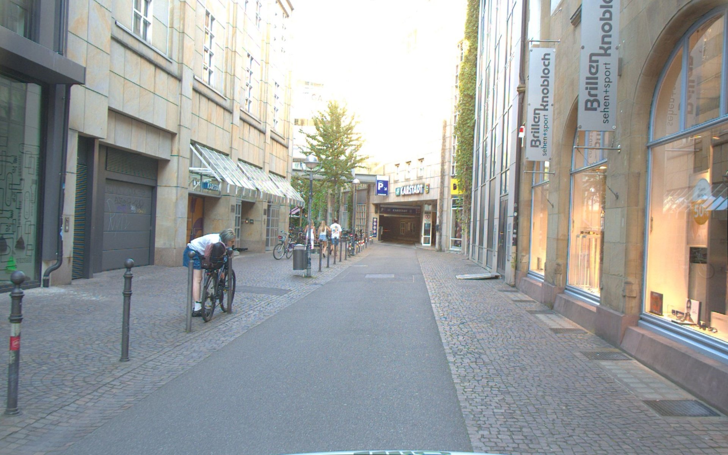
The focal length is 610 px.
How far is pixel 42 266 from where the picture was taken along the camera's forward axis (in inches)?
471

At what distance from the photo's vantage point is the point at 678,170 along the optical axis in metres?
7.80

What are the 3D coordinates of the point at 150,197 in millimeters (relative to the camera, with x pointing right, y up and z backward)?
(-6627, 749, -18487)

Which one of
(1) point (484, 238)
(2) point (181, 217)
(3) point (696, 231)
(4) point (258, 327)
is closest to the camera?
(3) point (696, 231)

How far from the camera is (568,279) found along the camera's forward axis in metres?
11.6

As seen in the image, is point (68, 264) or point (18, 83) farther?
point (68, 264)

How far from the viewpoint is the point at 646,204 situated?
306 inches

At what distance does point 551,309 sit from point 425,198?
101 feet

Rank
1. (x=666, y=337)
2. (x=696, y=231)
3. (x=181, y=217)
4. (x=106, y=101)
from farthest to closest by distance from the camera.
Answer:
(x=181, y=217) > (x=106, y=101) > (x=696, y=231) > (x=666, y=337)

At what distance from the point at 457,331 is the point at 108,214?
1094 centimetres

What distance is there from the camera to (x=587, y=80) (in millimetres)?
8290

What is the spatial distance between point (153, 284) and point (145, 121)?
187 inches

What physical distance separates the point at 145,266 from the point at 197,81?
612cm

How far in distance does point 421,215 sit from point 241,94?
2790cm

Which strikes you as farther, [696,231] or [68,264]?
[68,264]

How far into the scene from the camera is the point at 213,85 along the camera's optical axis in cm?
2222

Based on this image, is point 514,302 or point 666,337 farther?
point 514,302

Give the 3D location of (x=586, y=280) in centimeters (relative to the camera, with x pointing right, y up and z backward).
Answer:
(409, -101, -1160)

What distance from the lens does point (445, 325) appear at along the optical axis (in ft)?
30.7

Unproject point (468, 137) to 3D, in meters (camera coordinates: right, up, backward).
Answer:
(4.76, 3.96, -29.56)

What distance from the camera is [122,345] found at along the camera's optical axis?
7192 mm

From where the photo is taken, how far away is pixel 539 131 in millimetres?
12212

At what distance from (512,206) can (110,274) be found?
1058 centimetres
